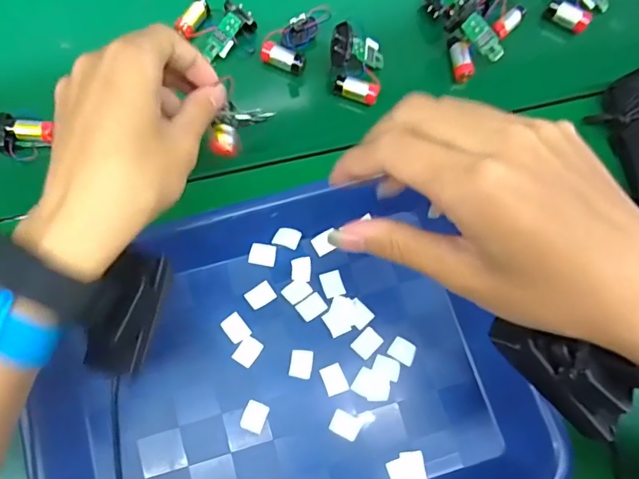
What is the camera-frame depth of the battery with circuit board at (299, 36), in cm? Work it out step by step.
Edge pixels: (324, 5), (291, 74)
Real size parallel to the image plane ≈ 6.5 cm
Size in pixels = √((324 - 291)² + (74 - 5)²) = 76 px
Focal length ≈ 480 px
Distance from the camera = focal length · real size / size in pixels = 480 · 6.5 / 76 = 41.1 cm
